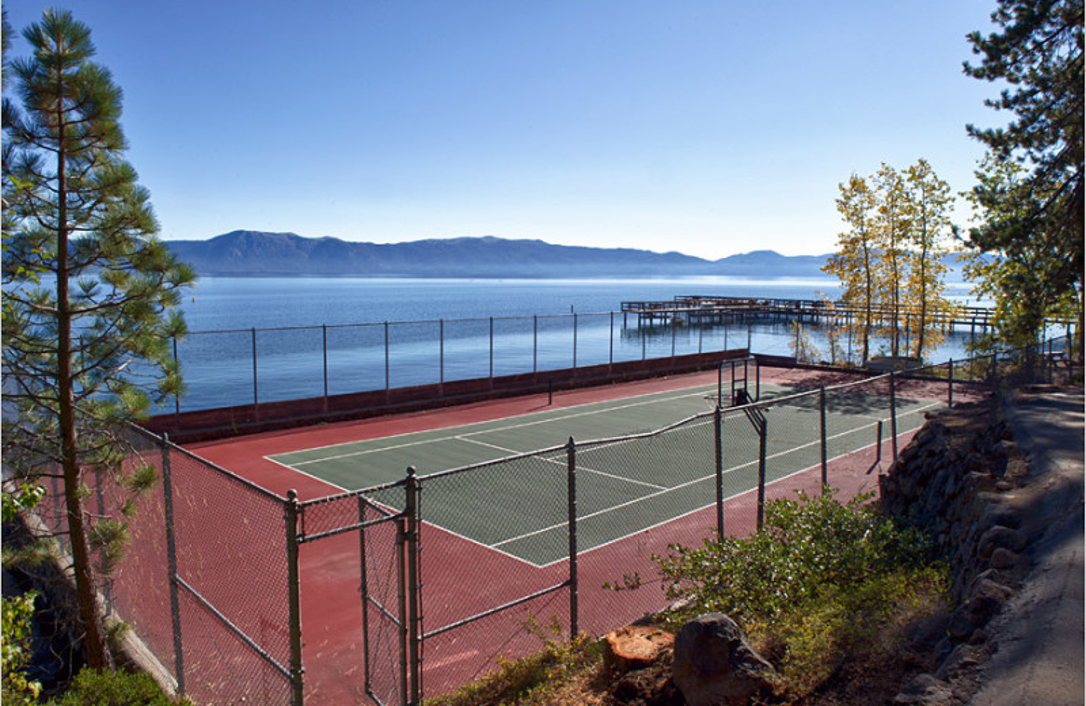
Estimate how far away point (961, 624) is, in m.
5.695
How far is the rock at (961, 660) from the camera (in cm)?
507.0
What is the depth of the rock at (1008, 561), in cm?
652.0
